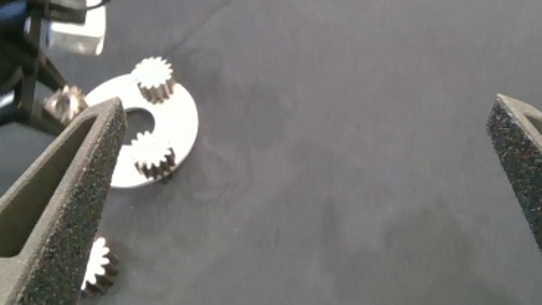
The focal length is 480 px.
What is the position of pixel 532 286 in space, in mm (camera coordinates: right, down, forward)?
(229, 117, 425)

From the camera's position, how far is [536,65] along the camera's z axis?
1.763 ft

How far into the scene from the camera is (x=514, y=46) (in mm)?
552

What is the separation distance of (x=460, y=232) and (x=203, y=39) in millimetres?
355

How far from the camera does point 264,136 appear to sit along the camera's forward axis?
50.5 centimetres

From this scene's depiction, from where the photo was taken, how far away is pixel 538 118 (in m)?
0.112

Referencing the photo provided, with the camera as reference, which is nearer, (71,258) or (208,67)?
(71,258)

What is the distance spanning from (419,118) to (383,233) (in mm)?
136

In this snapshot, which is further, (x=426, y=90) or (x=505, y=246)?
(x=426, y=90)

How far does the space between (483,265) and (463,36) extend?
0.273 meters

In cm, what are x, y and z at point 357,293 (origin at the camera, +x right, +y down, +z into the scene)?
(7.5, 12.4, 42.7)

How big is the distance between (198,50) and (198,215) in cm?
20.8

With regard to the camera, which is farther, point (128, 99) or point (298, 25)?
point (298, 25)

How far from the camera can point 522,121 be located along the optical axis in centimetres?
11.2

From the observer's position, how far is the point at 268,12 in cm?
59.0

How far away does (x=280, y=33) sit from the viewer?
0.573m

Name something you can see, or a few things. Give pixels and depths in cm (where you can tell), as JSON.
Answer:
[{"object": "larger gear", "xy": [97, 265]}, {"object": "plate", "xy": [180, 133], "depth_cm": 50.1}]

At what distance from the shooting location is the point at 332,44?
0.561 m
